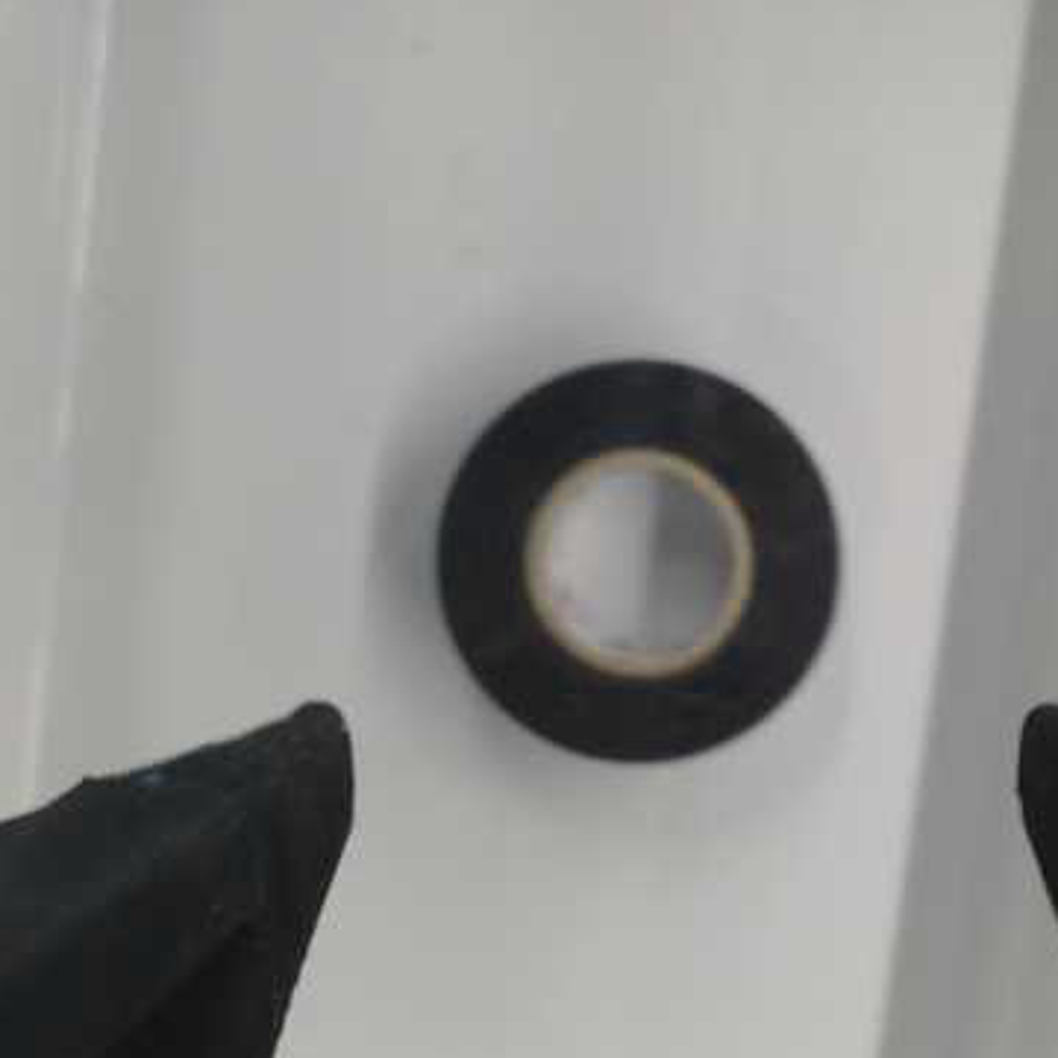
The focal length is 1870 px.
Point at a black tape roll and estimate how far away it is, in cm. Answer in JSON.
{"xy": [709, 430], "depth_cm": 30.4}
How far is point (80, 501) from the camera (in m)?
0.333
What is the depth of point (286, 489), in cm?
33.1
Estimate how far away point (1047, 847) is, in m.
0.160
